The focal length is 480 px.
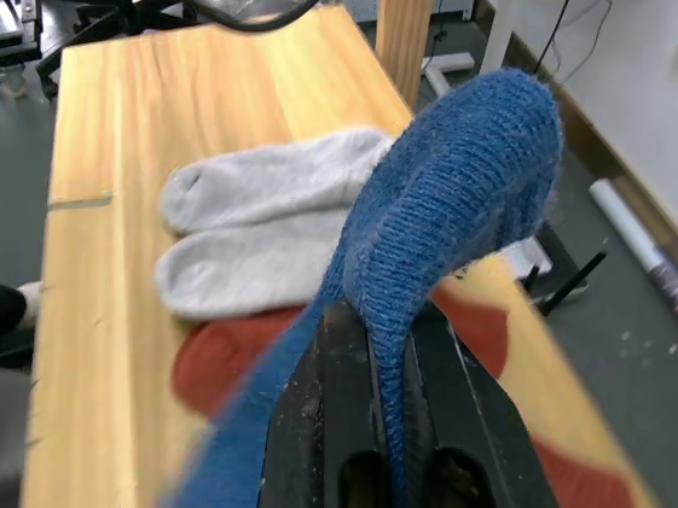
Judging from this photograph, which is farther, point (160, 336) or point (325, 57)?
point (325, 57)

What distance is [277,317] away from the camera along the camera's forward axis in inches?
10.77

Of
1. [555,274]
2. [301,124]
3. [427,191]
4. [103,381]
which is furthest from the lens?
[555,274]

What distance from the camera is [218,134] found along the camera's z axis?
0.387 meters

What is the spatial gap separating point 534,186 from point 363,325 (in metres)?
0.038

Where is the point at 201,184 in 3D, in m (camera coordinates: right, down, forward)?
(-0.097, -0.049, 0.330)

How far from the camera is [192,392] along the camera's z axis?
254 mm

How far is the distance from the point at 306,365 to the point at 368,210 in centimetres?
3.2

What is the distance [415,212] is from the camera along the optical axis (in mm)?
77

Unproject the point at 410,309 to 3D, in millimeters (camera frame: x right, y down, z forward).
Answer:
(11, 9, 75)

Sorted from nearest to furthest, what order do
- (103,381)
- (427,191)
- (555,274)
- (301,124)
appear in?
(427,191)
(103,381)
(301,124)
(555,274)

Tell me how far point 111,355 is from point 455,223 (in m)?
0.257

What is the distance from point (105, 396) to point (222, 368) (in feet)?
0.225

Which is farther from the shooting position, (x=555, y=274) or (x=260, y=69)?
(x=555, y=274)

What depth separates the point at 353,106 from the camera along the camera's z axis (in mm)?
411

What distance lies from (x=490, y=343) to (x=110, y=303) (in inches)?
9.21

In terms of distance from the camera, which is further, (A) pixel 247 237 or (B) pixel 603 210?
(B) pixel 603 210

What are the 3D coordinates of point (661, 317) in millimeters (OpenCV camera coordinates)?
(714, 142, 1037)

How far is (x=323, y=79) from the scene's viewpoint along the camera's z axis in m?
0.434

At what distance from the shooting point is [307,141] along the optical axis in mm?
372

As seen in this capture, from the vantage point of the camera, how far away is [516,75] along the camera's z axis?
0.258ft

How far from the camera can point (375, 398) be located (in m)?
0.064

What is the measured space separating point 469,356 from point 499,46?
1.177 m
